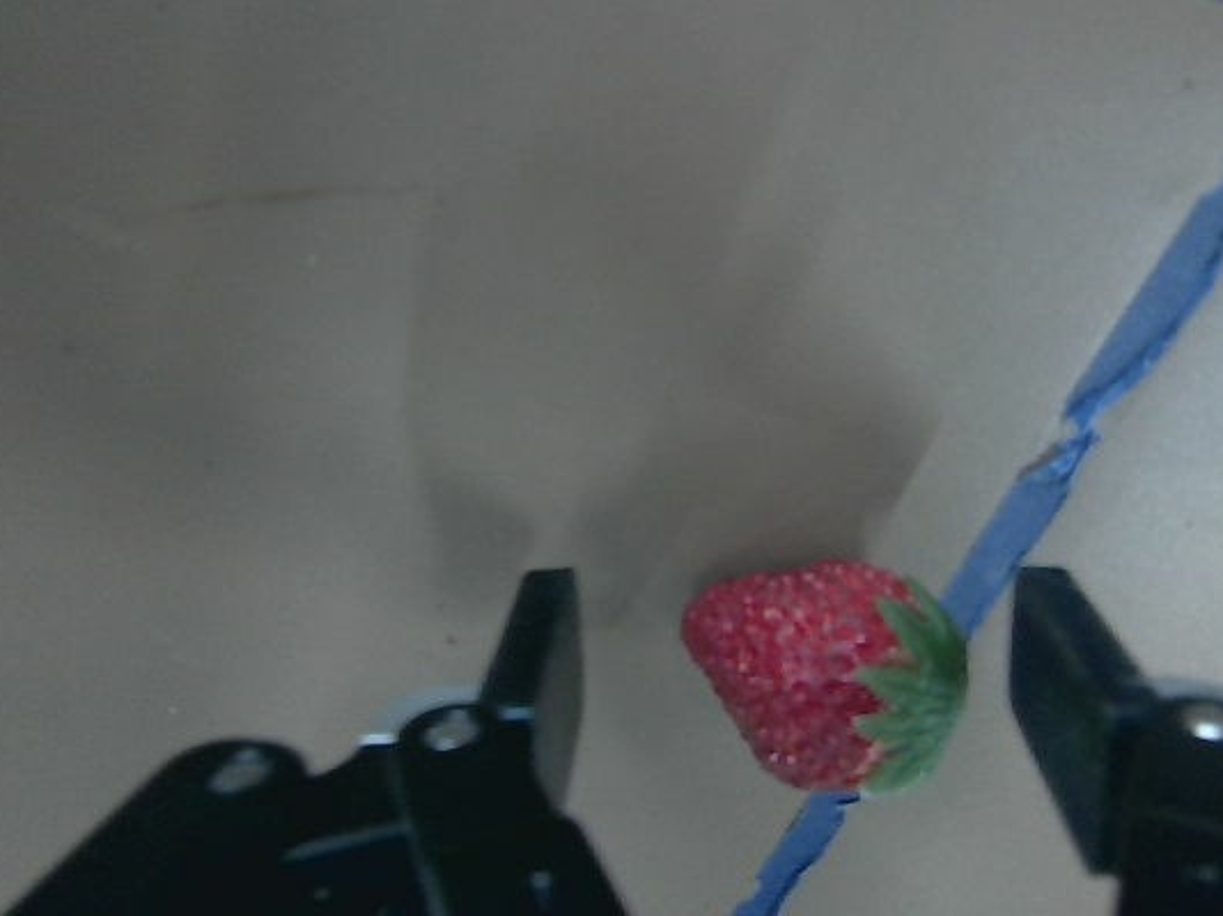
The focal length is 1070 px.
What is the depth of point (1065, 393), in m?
0.153
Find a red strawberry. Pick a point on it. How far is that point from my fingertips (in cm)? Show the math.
Where the fingertips would meet: at (795, 622), depth ≈ 15.9 cm
Red strawberry: at (834, 662), depth ≈ 13.9 cm
Forward = object depth − fingertip depth = 13.9 − 15.9 = -2.0 cm
Right of the fingertips ≈ 0.4 cm
Down from the fingertips ≈ 0.0 cm
Total distance = √(forward² + right² + down²) = √((-2.0)² + 0.4² + 0.0²) = 2.0 cm
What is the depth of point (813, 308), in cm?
13.9
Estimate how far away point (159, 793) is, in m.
0.097
